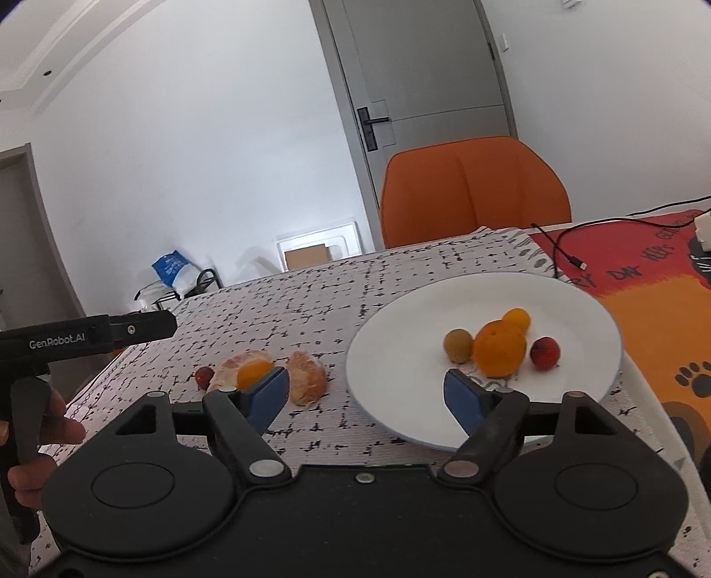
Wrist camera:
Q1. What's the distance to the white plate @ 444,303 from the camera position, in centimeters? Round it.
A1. 31cm

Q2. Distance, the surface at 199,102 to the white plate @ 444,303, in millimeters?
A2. 1945mm

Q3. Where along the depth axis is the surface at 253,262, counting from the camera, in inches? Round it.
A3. 72in

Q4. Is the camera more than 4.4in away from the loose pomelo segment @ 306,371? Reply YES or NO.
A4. YES

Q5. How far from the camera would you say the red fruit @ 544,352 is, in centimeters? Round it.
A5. 21cm

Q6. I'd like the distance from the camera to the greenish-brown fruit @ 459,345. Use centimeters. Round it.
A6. 25cm

